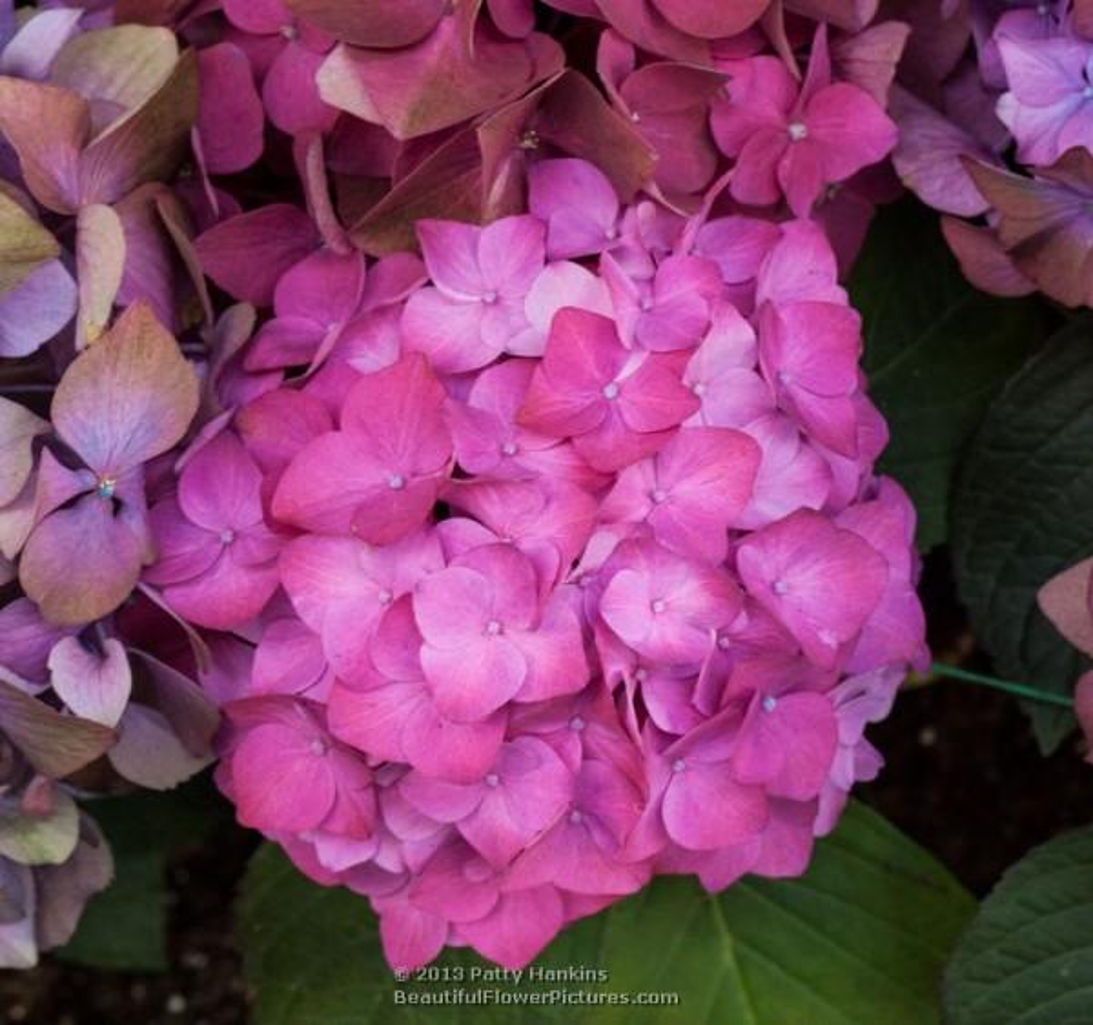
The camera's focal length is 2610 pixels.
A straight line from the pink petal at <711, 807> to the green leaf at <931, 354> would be seven inches long.
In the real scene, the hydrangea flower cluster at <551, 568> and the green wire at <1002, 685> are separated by six inches, point to point.
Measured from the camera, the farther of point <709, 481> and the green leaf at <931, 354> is the green leaf at <931, 354>.
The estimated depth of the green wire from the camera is twenty-four inches.
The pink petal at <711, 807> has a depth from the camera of twenty inches.
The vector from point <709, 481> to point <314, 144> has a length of four inches.
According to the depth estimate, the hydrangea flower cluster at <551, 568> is nineteen inches from the camera.
